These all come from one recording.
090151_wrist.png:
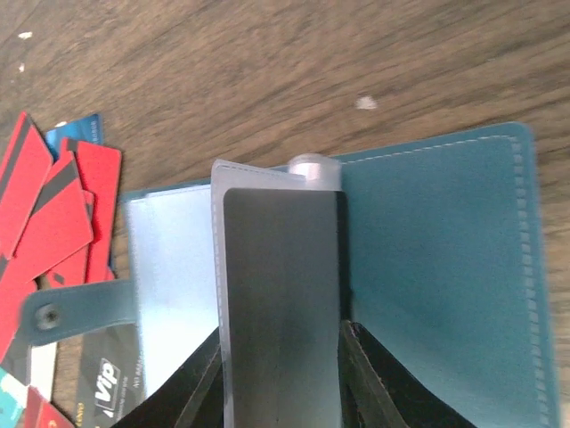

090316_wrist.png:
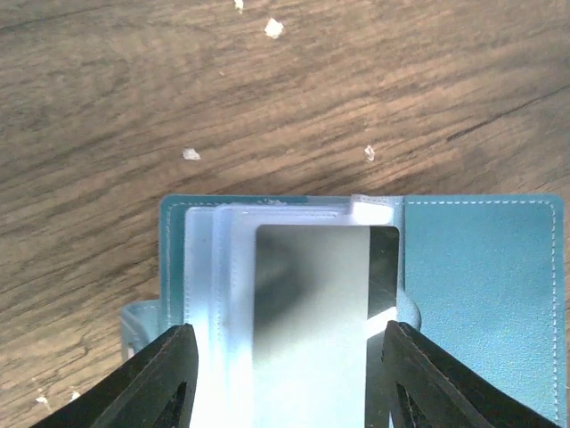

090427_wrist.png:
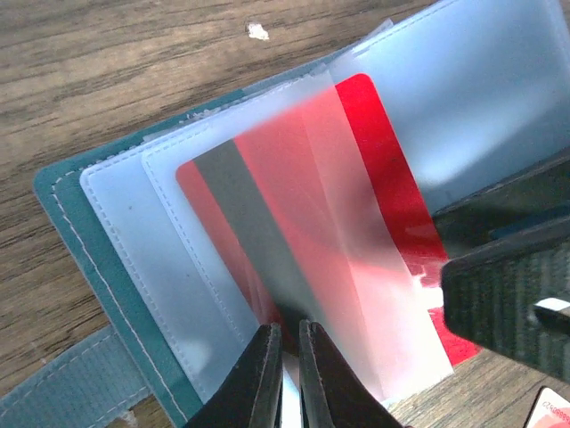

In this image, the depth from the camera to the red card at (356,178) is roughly 9.2 cm.
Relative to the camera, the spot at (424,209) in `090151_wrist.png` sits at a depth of 10.9 cm.
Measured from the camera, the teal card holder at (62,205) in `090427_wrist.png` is 8.6 cm away.
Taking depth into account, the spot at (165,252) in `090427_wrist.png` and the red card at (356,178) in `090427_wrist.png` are 5.3 cm apart.
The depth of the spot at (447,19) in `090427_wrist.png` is 9.7 cm.
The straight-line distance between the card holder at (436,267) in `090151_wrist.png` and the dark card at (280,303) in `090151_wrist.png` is 5.3 cm.
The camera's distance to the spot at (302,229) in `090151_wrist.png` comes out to 9.6 cm.
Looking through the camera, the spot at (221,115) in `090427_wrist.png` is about 8.7 cm away.
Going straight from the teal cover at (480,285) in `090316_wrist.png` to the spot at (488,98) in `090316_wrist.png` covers 9.0 cm.
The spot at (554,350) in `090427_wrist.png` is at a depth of 5.9 cm.
